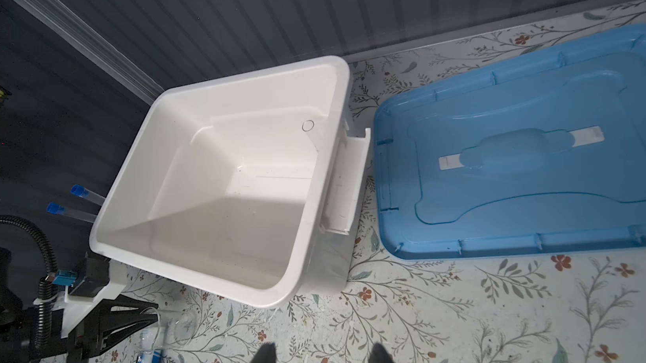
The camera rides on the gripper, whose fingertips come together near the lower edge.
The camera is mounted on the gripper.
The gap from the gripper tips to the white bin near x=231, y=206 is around 43.8 cm.
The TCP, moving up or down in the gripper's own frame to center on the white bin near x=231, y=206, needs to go 13.6 cm down.
